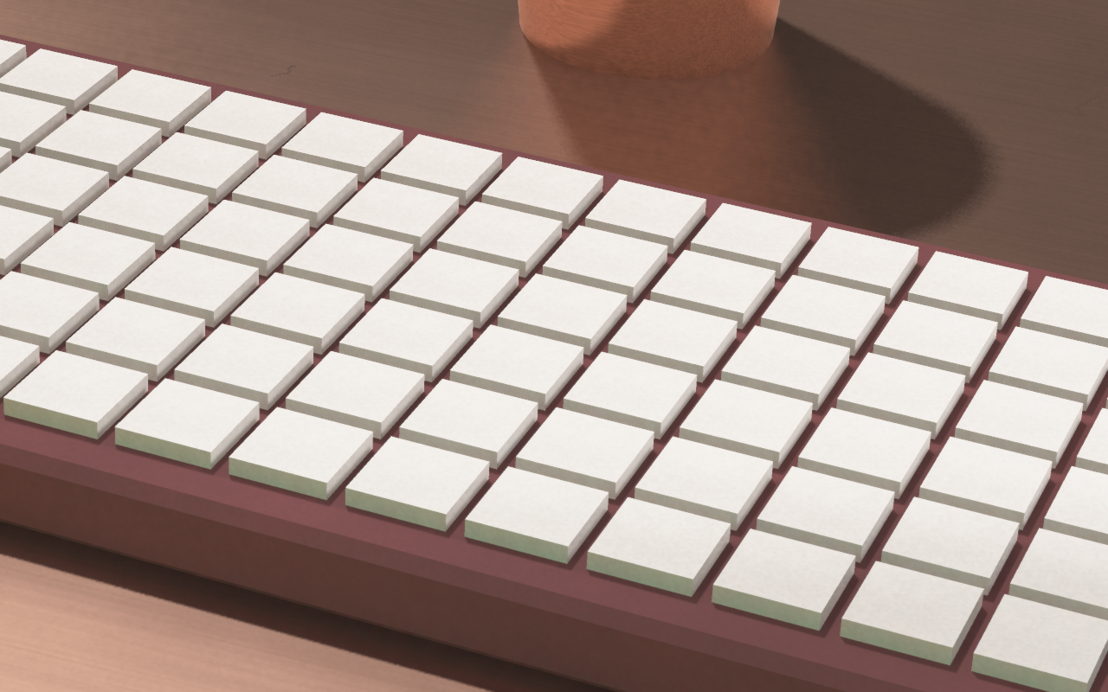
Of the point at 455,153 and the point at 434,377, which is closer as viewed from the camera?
the point at 434,377

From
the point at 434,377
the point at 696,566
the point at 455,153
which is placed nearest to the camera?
the point at 696,566

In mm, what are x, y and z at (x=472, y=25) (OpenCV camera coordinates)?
(-16, -64, 669)

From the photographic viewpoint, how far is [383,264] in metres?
0.544

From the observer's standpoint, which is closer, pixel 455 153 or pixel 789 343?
pixel 789 343

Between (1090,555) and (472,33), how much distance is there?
22.9 cm

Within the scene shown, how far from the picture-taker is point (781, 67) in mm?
658

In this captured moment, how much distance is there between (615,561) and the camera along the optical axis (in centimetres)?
47.2

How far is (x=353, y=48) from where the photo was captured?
65.7 centimetres

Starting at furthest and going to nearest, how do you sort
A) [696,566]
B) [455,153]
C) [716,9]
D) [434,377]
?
[716,9], [455,153], [434,377], [696,566]

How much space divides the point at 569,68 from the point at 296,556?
19.5cm

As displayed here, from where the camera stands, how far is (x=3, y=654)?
0.474 m

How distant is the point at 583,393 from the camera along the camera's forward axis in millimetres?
512

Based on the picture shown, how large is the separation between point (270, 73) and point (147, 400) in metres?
0.154

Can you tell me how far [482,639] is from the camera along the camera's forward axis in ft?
1.560

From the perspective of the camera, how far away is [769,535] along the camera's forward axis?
47.9cm

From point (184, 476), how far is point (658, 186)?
12.4 cm

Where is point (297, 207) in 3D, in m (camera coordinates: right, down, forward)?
(-0.043, -0.023, 0.560)

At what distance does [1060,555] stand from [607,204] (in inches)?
4.80

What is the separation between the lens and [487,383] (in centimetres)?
51.4

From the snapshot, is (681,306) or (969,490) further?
(681,306)

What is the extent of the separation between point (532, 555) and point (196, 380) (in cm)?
6.7

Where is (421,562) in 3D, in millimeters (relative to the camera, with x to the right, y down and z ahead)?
(-19, 31, 475)
